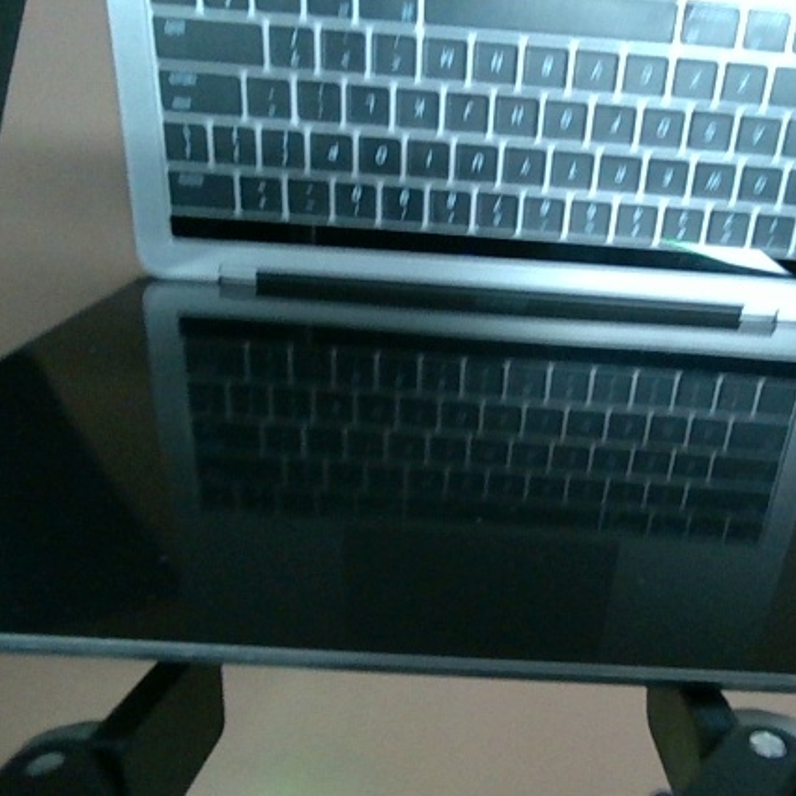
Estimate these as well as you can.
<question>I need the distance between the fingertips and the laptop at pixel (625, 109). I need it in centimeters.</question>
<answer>20.6</answer>
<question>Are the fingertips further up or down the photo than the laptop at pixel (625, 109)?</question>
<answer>down</answer>
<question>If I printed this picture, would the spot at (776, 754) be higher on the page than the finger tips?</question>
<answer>no</answer>
